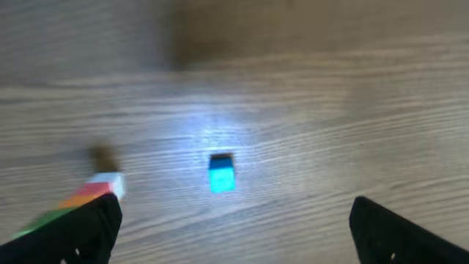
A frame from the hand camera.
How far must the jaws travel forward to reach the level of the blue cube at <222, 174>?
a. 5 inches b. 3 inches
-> a
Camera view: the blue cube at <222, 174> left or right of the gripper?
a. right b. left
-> b
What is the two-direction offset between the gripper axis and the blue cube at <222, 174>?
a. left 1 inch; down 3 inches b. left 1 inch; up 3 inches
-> a
